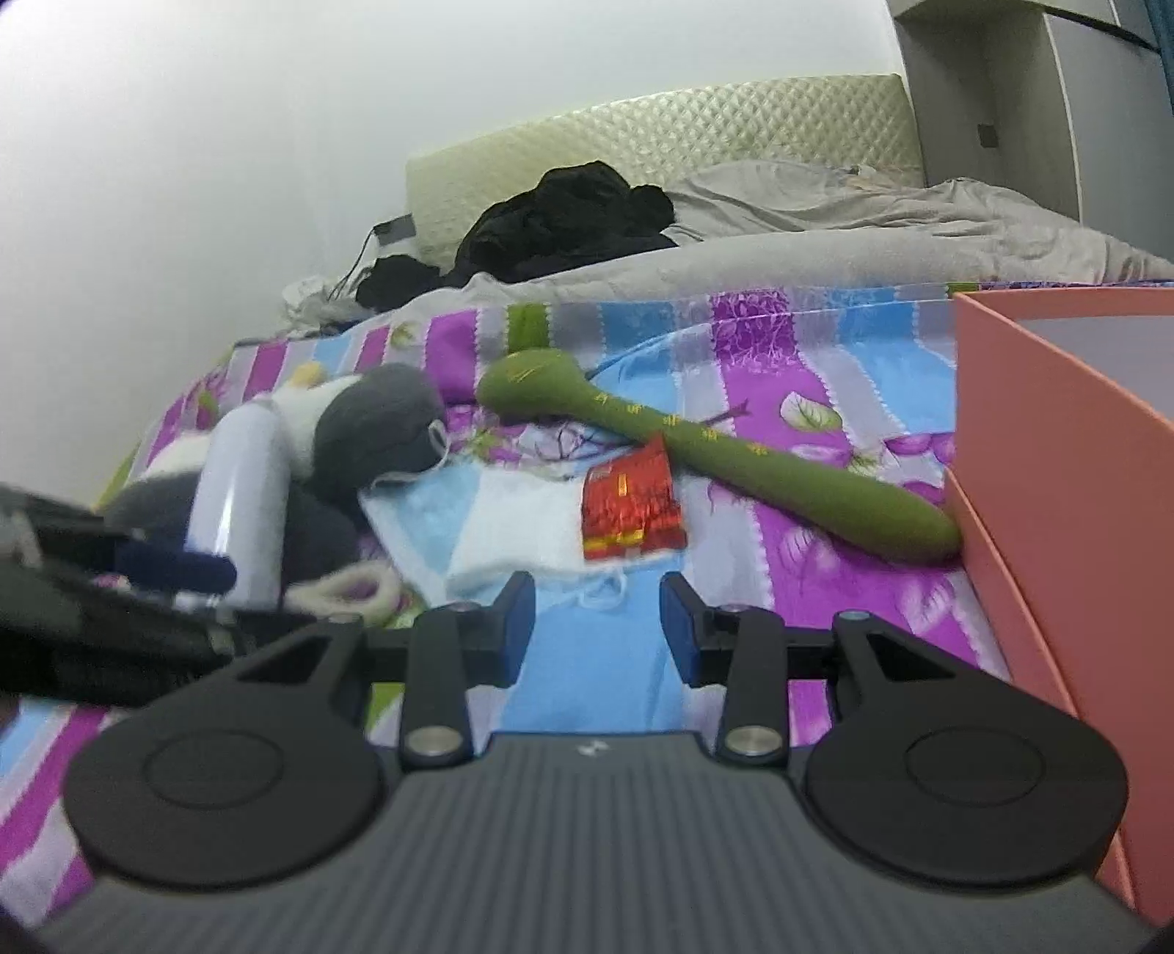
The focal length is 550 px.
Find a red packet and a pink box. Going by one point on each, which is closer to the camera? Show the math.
Red packet: at (629, 505), depth: about 31.7 cm
Pink box: at (1062, 481), depth: about 11.7 cm
Compare the depths: 11.7 < 31.7
Closer to the camera: pink box
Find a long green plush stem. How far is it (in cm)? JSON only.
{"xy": [886, 521], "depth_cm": 23.9}
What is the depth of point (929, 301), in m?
0.45
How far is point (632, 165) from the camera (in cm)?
169.5
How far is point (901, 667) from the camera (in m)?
0.08
